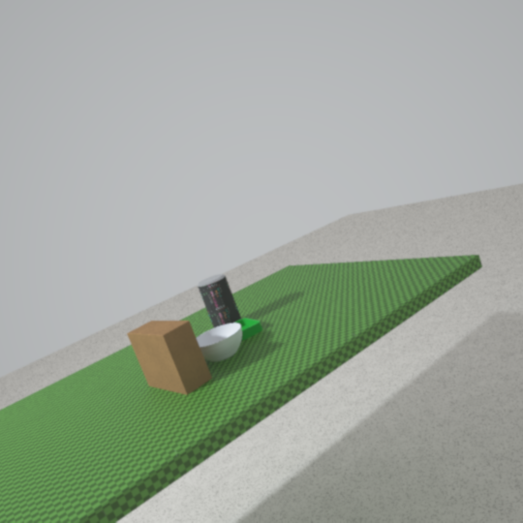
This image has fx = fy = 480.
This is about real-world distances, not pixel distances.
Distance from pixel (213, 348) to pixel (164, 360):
100 millimeters
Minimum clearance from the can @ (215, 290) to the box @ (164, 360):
160 millimeters
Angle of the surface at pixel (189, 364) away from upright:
0°
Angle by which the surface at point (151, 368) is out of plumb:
0°
